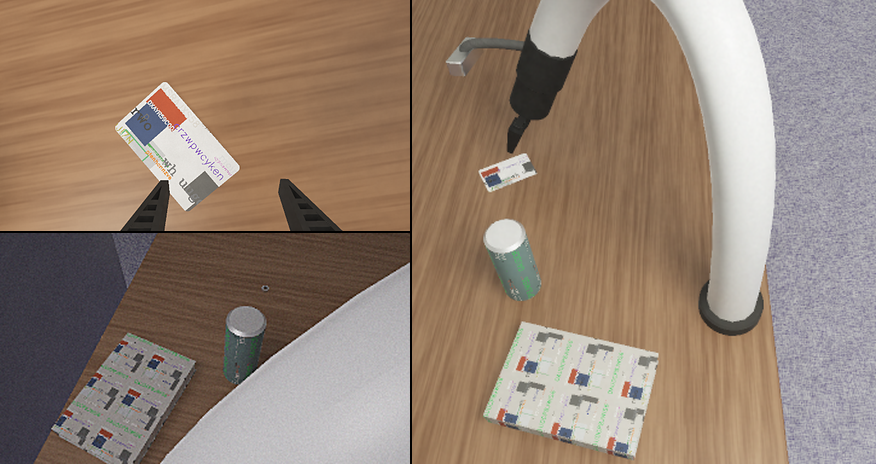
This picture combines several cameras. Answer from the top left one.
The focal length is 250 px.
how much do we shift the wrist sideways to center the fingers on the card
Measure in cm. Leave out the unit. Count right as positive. -3.2
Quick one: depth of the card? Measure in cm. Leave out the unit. 18.8
